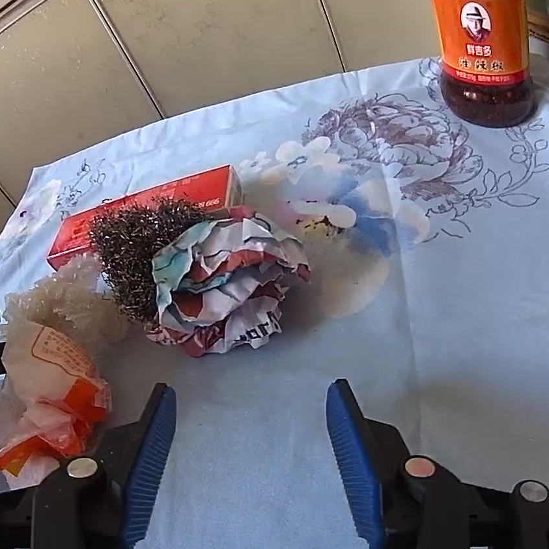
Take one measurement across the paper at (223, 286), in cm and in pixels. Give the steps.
Actual size ≈ 5.9 cm
Edges: (159, 251), (279, 318)
Size in pixels = √((279 − 159)² + (318 − 251)²) = 137 px
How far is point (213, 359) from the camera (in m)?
0.182
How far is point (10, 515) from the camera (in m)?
0.064
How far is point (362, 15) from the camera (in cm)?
67.7
